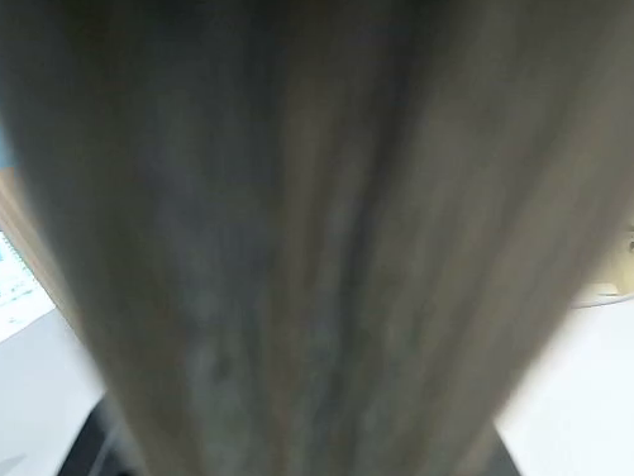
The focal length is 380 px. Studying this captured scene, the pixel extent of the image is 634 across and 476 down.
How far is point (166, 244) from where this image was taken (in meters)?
0.04

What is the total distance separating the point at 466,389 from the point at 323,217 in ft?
0.09

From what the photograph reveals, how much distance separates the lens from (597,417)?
0.25 m

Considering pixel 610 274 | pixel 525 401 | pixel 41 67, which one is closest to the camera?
pixel 41 67

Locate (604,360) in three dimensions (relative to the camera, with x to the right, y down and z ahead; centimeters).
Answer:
(20.8, 8.9, 29.0)

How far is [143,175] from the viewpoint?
0.127ft

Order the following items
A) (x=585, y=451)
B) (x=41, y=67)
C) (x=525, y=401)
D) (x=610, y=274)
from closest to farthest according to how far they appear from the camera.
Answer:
(x=41, y=67) < (x=585, y=451) < (x=525, y=401) < (x=610, y=274)

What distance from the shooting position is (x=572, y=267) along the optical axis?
4.2cm

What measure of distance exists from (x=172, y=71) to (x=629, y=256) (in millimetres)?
502

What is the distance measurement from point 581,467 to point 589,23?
274 mm

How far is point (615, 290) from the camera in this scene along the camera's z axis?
36.7cm

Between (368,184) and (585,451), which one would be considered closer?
(368,184)

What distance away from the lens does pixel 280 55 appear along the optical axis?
1.42 inches

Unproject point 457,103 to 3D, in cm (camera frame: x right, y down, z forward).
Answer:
(1.3, -1.2, 3.7)

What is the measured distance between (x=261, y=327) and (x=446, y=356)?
2.1 centimetres

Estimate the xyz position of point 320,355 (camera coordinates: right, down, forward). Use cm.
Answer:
(0.0, 1.4, 4.5)

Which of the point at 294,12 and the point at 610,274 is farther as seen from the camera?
the point at 610,274

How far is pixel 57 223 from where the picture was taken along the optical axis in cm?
4.0

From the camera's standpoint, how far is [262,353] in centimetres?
4.5

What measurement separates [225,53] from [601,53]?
0.03m

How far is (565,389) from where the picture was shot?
273mm

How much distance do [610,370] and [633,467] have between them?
7.8 cm
